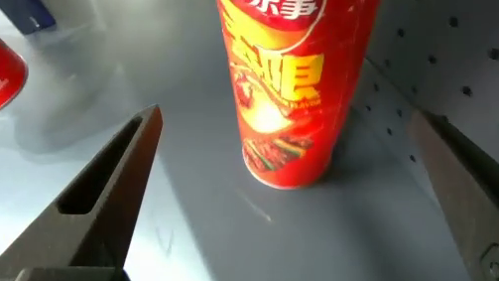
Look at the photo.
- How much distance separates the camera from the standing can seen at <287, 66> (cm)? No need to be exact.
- Around 13 centimeters.
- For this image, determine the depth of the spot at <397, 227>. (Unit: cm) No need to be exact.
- Around 22 centimeters.
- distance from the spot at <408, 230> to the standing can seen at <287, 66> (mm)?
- Around 157 millimeters.
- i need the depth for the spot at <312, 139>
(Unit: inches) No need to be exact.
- Around 7 inches.
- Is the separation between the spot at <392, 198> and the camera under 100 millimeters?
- No.
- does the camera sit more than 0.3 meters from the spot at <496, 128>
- No.
